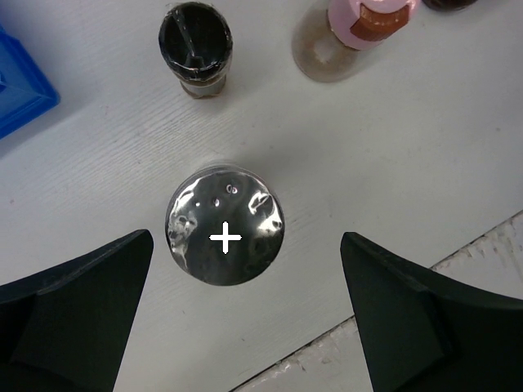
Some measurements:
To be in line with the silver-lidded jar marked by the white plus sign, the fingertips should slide 0.4 inches left.
